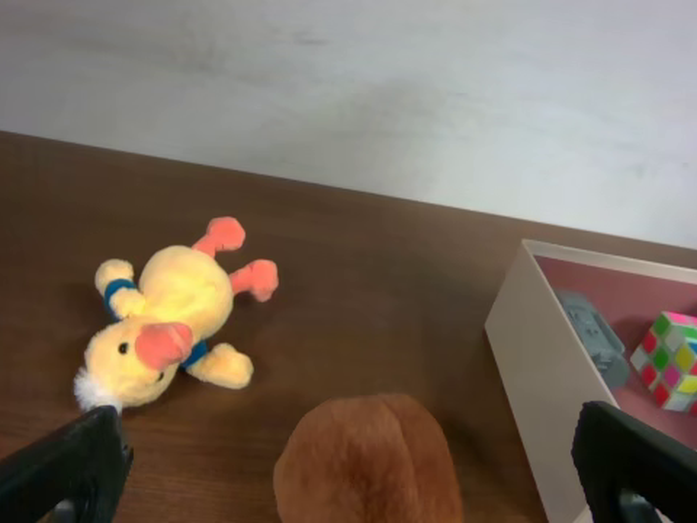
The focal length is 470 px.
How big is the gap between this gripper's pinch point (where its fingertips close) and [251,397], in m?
0.23

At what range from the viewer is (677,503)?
6.6 cm

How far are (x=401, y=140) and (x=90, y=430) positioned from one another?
1.819 ft

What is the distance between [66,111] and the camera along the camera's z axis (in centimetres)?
57.3

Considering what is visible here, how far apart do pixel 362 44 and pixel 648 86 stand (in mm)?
351

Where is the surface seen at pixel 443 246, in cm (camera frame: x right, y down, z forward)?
(10.8, -1.7, 53.5)

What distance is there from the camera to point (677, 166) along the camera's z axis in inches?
24.16

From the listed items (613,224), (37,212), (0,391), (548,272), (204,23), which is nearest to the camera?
(0,391)

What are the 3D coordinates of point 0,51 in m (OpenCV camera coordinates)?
(-0.395, -0.239, 0.538)

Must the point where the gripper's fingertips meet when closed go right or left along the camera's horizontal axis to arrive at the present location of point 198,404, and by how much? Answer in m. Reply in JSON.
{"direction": "left", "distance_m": 0.094}

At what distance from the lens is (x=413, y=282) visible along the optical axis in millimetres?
460

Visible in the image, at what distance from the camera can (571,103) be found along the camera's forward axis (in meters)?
0.57

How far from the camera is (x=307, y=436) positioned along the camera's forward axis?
0.21m

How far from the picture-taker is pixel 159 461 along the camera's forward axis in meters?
0.26

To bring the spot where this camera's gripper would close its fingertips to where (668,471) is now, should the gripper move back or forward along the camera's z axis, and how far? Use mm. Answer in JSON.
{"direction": "back", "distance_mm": 27}

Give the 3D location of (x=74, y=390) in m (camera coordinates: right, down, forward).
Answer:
(-0.165, 0.078, 0.286)

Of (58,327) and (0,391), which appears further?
(58,327)

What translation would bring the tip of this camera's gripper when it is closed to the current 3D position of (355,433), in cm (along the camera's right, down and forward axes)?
(0.2, 3.8, 10.2)

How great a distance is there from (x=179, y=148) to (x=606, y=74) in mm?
530

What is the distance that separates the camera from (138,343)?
263mm

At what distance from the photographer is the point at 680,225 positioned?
65.9 cm

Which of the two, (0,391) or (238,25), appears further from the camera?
(238,25)

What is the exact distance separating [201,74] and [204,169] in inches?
4.34

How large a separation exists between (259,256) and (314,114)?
0.728 feet

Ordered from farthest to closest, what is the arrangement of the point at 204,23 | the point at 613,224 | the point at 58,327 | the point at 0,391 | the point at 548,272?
the point at 613,224 > the point at 204,23 > the point at 548,272 > the point at 58,327 > the point at 0,391

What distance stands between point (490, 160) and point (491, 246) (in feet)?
0.41

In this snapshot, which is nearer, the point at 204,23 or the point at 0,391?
the point at 0,391
